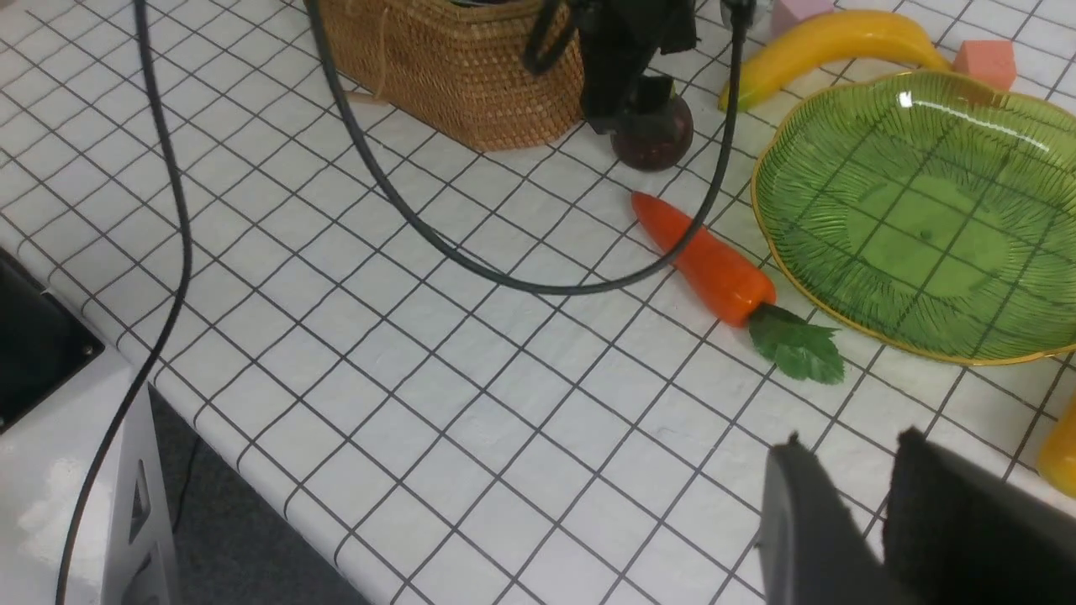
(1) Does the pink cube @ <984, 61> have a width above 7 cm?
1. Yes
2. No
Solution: 2
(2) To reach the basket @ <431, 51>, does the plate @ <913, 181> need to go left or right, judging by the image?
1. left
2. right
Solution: 1
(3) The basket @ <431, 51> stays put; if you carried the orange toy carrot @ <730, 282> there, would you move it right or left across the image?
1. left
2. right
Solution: 1
